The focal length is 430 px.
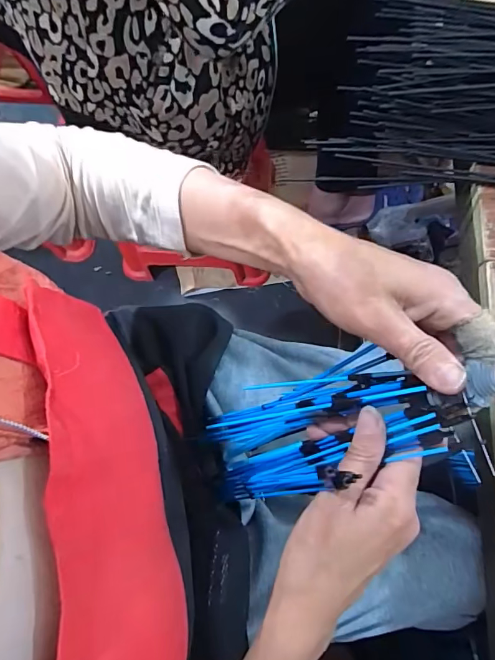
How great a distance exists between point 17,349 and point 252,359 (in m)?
0.271

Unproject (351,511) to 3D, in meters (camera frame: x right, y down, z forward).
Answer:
(0.059, 0.103, 0.223)

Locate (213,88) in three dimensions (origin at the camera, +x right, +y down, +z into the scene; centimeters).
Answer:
(-3.8, -30.6, 61.1)

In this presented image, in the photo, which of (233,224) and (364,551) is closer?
(364,551)

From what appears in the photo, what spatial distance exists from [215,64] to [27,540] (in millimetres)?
578

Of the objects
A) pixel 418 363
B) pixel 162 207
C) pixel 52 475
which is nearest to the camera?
pixel 52 475

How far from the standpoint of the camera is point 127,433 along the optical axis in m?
0.241

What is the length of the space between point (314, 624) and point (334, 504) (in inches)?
2.67

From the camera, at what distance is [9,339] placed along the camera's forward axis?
20.5 centimetres

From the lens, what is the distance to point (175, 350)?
0.466 meters

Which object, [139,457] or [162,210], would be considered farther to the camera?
[162,210]

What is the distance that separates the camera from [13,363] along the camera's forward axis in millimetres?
208

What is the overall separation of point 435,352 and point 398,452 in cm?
6.6

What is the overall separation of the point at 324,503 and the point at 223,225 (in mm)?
184

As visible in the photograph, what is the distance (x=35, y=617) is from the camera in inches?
7.34

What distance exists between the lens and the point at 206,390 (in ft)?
1.436

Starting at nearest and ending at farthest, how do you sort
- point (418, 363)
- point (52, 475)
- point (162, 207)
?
point (52, 475) → point (418, 363) → point (162, 207)

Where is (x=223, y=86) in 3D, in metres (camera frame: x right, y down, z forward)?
(-0.026, -0.317, 0.629)

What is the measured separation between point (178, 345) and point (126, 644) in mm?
304

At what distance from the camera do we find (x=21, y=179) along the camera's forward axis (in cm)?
28.9

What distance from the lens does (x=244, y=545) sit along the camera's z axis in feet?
1.397

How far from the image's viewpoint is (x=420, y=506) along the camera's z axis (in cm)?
41.5

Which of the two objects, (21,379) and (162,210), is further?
(162,210)
